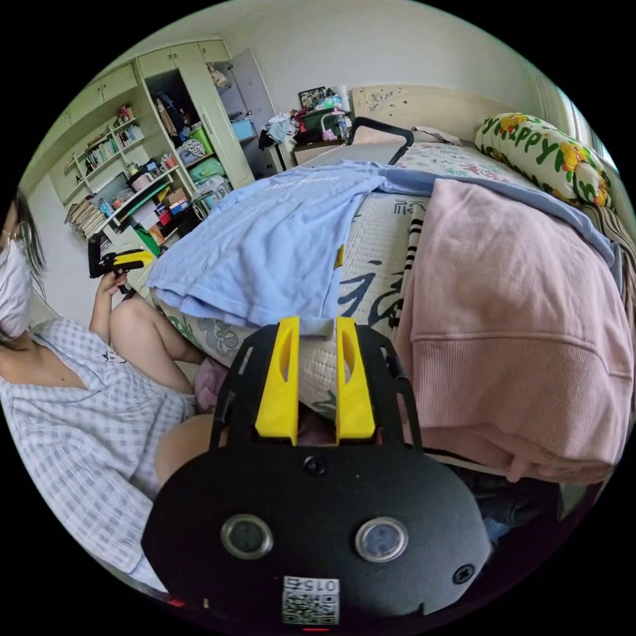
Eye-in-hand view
Please tell me whether point 394,279 or point 283,222 is farther from the camera.
[A] point 394,279
[B] point 283,222
[B]

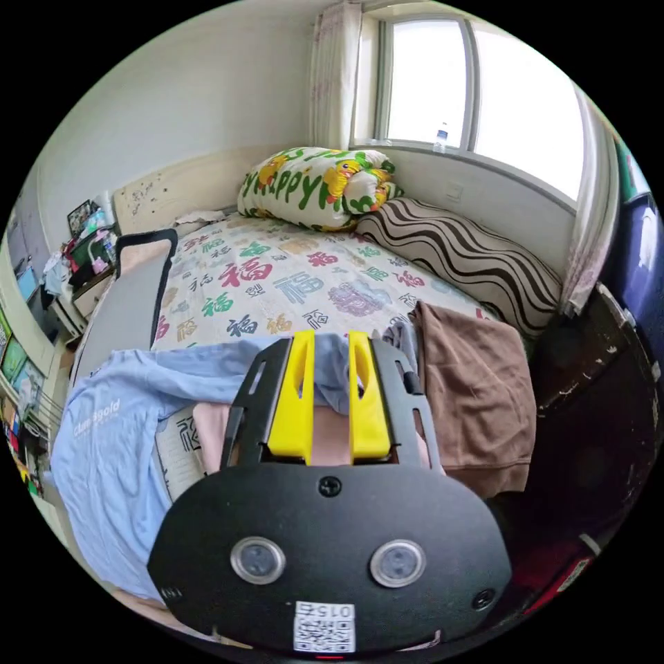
Please tell me whether point 455,377 or point 391,296 is farther from the camera.
[A] point 455,377
[B] point 391,296
[B]

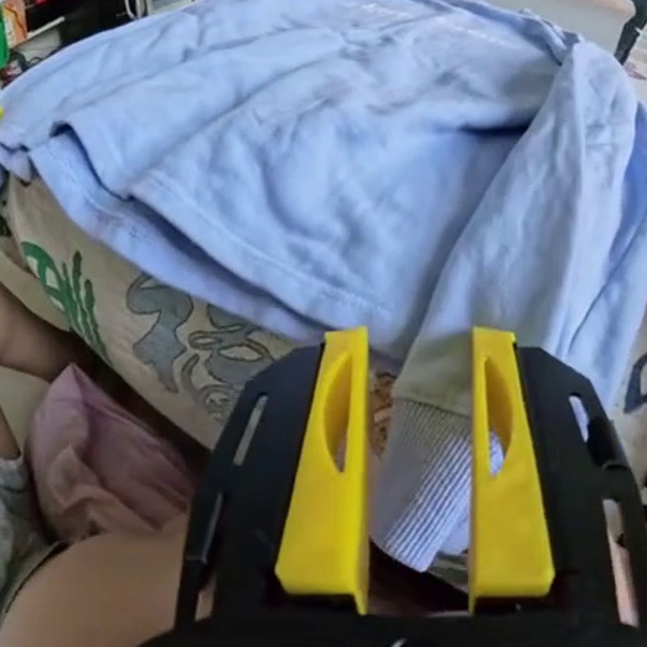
Please tell me whether point 85,297 or point 396,18 is farther from the camera.
[A] point 396,18
[B] point 85,297
[A]

